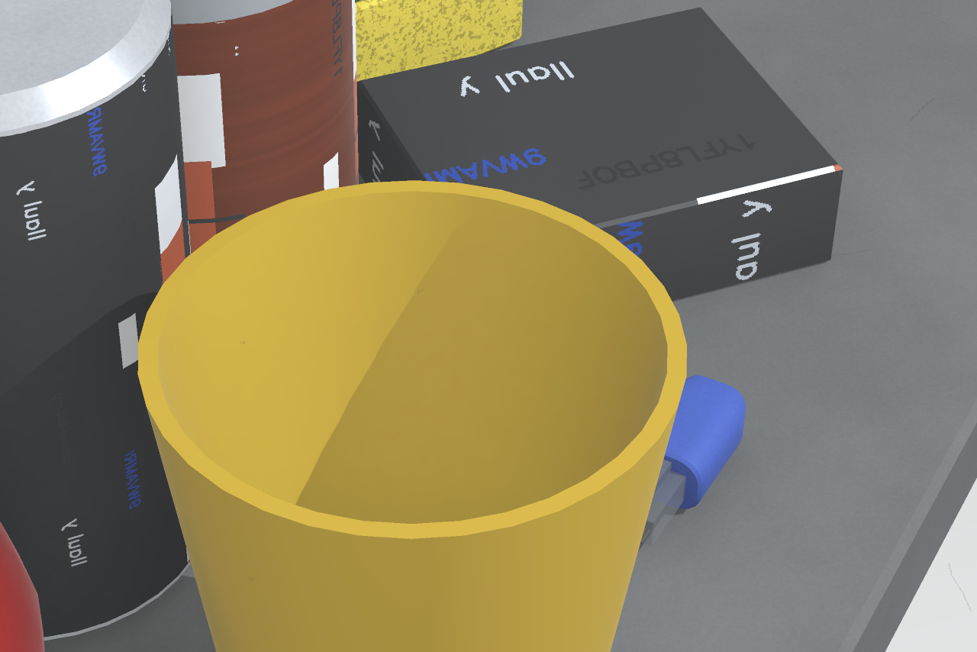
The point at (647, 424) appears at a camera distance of 36 centimetres.
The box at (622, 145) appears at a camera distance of 53 centimetres.
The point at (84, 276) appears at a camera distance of 40 centimetres.
